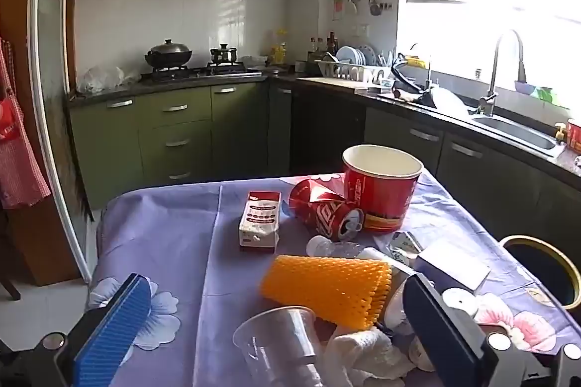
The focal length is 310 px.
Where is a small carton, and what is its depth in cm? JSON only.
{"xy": [260, 220], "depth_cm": 43.7}
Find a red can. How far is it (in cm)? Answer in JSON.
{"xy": [326, 210], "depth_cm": 42.7}
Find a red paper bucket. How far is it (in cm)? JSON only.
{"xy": [381, 186], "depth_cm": 42.0}
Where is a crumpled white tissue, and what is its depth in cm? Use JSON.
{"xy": [366, 364], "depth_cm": 23.8}
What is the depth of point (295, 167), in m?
1.891
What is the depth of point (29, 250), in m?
1.075
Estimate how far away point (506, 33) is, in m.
0.871
